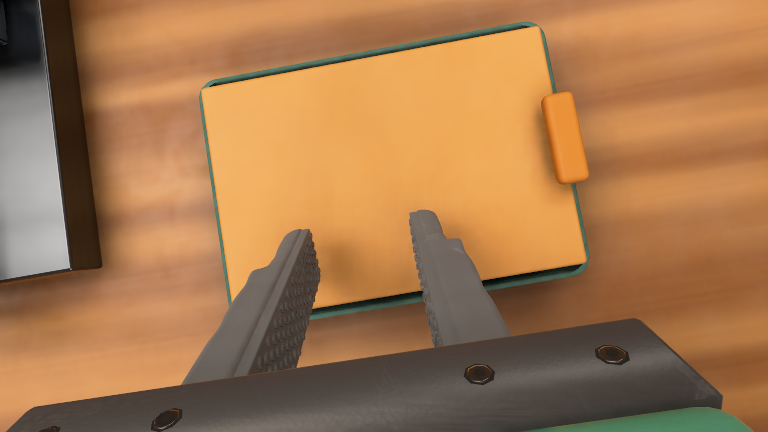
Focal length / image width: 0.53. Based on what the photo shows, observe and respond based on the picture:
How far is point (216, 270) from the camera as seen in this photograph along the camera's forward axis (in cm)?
24.5

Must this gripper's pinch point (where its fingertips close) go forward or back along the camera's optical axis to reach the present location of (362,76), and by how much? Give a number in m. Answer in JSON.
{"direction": "forward", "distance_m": 0.022}

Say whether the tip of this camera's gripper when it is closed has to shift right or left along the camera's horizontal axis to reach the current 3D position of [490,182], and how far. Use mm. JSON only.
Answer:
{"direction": "right", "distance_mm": 60}

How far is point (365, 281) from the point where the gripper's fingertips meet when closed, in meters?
0.024

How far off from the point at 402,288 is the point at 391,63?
0.362 ft

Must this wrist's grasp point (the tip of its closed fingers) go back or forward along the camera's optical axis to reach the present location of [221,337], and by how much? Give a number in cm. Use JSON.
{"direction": "back", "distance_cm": 7.7}

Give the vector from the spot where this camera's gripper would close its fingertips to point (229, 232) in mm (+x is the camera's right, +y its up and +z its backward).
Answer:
(-67, 5, -20)

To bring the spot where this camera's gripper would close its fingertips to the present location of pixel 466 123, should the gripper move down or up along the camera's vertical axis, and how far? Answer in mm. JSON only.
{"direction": "up", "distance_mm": 58}

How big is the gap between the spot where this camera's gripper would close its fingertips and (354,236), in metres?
0.018

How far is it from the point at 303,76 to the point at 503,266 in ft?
0.442

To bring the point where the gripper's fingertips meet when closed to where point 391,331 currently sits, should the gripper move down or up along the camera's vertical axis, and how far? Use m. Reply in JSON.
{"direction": "down", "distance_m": 0.053}

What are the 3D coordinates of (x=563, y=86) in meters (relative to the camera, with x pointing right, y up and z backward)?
(0.104, 0.075, -0.242)

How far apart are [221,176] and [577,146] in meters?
0.169

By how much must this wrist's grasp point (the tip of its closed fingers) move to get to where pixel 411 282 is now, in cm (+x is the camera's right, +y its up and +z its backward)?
(2.2, -1.9, -1.5)

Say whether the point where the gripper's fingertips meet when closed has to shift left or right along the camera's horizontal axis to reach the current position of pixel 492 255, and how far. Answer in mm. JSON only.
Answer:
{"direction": "right", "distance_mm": 60}

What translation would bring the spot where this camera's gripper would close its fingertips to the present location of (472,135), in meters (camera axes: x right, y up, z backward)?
(0.052, 0.052, -0.018)

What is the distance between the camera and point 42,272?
0.224m

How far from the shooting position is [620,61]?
0.242 m

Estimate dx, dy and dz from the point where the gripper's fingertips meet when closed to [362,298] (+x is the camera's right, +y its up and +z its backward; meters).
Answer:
(-0.001, -0.027, -0.015)

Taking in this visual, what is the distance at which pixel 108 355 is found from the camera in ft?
0.802
